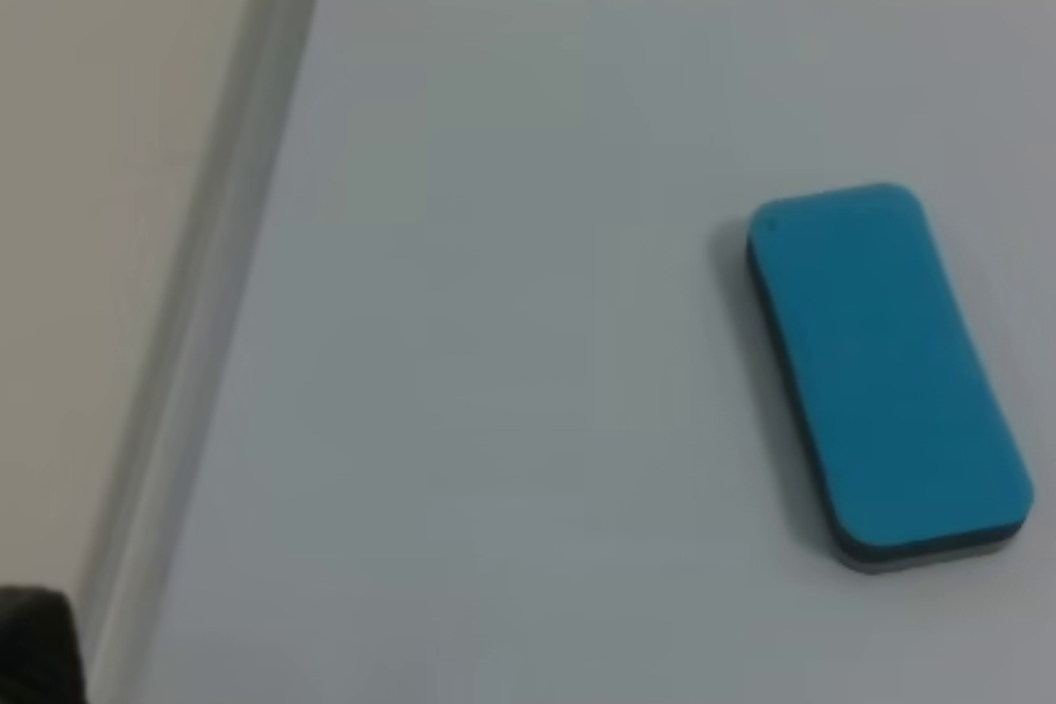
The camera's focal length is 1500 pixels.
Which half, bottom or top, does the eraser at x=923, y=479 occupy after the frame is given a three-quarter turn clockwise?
top
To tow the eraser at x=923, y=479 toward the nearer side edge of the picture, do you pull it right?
yes
